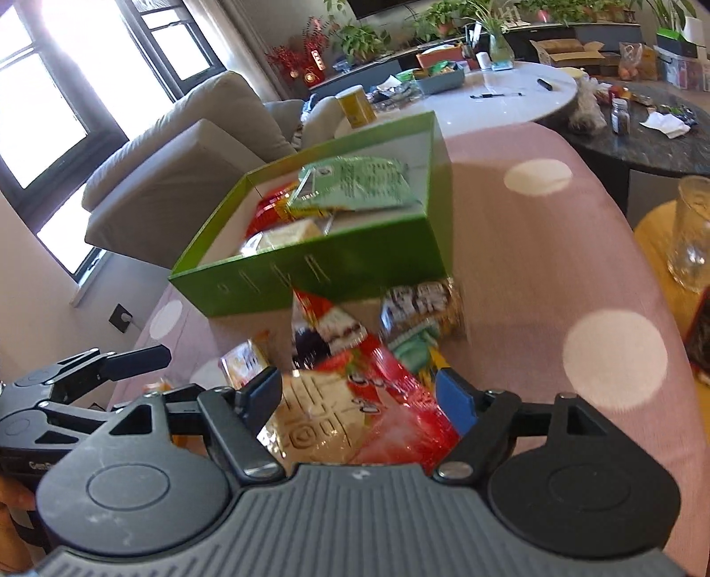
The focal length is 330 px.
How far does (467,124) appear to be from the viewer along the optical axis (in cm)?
61.9

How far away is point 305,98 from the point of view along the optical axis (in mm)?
2072

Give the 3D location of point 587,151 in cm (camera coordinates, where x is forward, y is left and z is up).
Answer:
(54.3, -50.0, 31.5)

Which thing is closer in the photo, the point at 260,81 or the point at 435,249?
the point at 435,249

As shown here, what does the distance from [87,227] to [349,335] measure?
84.0 centimetres

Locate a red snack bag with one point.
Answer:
(377,413)

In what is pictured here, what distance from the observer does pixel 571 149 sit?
267 mm

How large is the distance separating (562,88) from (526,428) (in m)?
0.896

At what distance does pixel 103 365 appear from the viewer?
0.175 metres

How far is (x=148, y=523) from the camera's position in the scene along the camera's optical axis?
3.4cm

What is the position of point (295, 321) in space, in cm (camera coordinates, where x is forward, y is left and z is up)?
(23.8, 4.6, -1.9)

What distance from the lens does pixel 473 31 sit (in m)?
0.852

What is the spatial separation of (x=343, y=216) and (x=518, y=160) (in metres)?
0.194

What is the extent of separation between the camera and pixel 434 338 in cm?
19.3

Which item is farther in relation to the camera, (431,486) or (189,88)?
(189,88)

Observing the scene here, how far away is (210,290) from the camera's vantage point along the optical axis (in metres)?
0.298

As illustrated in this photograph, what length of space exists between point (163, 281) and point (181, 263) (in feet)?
3.562
